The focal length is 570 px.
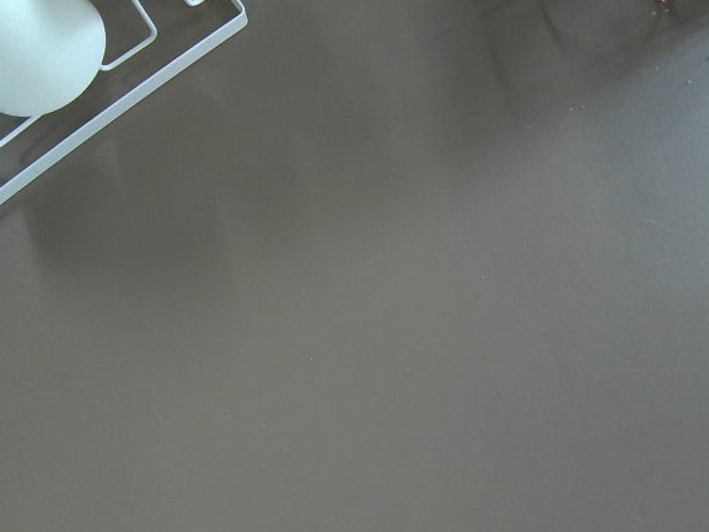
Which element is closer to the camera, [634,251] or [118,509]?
[118,509]

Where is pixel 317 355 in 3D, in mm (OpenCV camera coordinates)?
(-23, 57, 363)

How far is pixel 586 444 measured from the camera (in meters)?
0.365

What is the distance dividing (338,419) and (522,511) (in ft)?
0.420

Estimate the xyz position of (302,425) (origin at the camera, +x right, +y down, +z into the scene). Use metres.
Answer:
(-0.032, 0.100, 0.357)

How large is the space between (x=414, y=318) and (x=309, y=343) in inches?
2.74

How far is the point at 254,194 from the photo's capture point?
1.235 ft

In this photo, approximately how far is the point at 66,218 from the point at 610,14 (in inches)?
15.64

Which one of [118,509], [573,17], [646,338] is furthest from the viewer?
[573,17]

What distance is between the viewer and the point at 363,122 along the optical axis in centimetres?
38.7

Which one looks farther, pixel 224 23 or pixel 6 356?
pixel 224 23

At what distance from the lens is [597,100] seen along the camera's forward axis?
15.58 inches

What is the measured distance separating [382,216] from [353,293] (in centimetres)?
5.4

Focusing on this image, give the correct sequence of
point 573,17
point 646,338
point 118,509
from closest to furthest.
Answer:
point 118,509, point 646,338, point 573,17

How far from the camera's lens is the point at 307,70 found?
39.0 cm

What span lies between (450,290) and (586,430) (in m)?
0.123

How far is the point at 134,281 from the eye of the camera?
36.6 cm

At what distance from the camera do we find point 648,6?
406 millimetres

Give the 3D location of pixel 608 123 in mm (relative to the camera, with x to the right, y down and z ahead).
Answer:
(174, -97, 394)

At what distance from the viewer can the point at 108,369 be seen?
35.8cm

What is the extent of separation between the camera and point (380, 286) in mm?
371

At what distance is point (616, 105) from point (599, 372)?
0.182 meters
